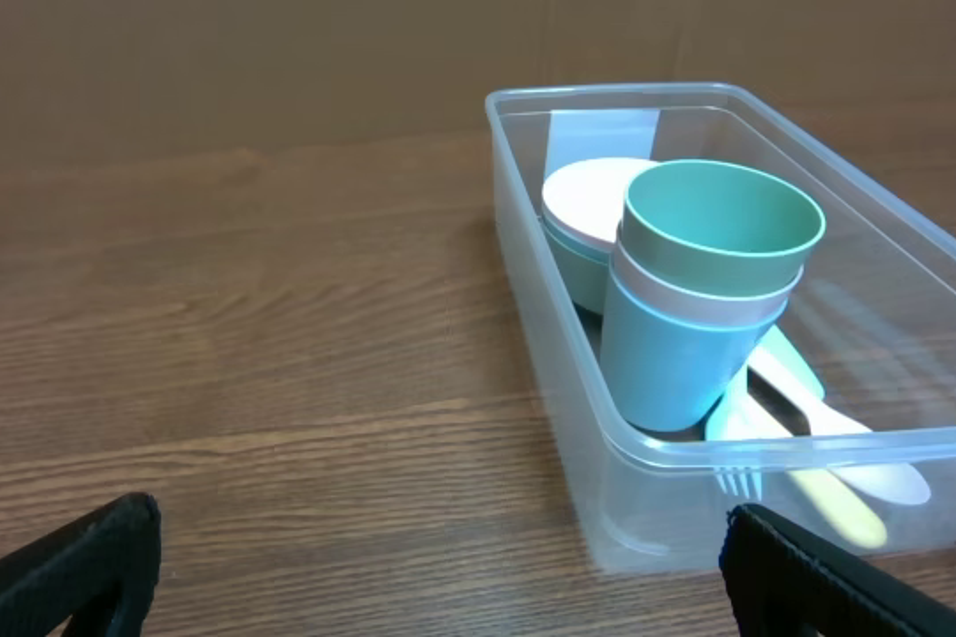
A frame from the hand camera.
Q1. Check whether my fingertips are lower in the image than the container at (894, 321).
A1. Yes.

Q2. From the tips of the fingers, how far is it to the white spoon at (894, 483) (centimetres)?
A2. 17.9 cm.

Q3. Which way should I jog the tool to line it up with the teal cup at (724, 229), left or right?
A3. Right.

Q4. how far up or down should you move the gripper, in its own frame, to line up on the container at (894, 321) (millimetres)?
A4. 55 mm down.

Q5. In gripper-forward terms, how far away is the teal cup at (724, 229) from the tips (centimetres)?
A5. 18.5 cm.

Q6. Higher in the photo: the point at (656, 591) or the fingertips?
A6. The fingertips.

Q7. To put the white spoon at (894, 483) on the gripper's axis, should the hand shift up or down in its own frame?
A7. Down.

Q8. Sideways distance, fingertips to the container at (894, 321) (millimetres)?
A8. 228 mm to the right.

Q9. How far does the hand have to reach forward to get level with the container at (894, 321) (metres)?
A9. 0.189 m.

